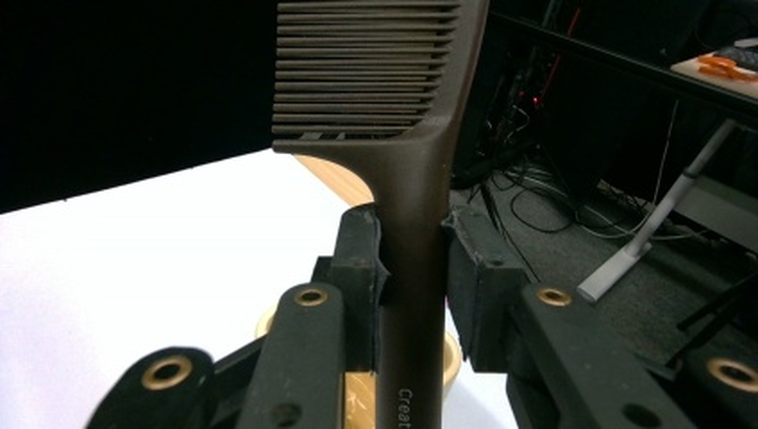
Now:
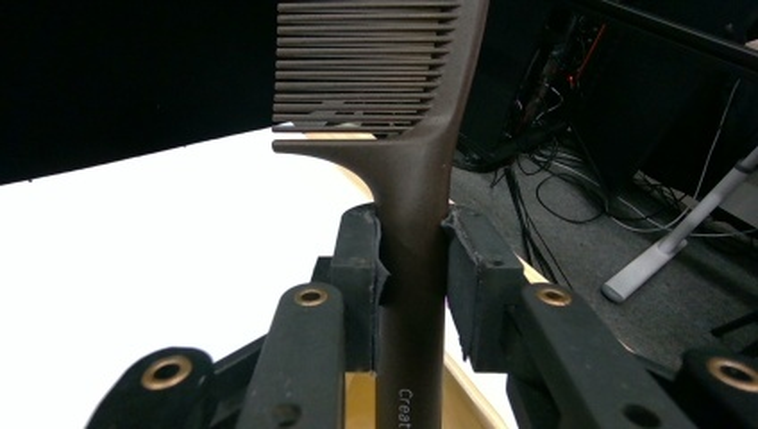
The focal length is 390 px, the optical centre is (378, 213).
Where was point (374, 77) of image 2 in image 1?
moved
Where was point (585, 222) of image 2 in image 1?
[557, 231]
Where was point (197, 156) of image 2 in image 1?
[203, 176]
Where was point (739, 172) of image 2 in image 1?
[686, 178]
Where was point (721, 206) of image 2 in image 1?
[676, 209]
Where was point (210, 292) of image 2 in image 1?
[223, 282]
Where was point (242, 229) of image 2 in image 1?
[245, 233]
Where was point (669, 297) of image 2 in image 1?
[638, 297]
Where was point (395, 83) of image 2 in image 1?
moved
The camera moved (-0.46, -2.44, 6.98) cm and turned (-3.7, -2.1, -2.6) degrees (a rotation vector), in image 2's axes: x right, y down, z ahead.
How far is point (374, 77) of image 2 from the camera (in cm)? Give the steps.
Match in image 1: it moved, so can't triangulate
Depth by eye ≈ 7.9 cm
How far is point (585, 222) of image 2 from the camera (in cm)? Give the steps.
Match in image 1: (557, 231)
Lens distortion: small
With the camera's turn undone = (557, 231) rotated by (3.7, 2.1, 2.6) degrees = (574, 214)
Shift in x = 574 - 585 = -11 px
Pixels from centre = 574 - 378 = 196 px
Depth = (focal length · move right - pixels from centre · move ahead) / shift = (390 · (-0.46) - 196 · 6.98) / (-11) = (-179.4 - 1368.08) / (-11) = -1547.48 / (-11) = 140.7 cm
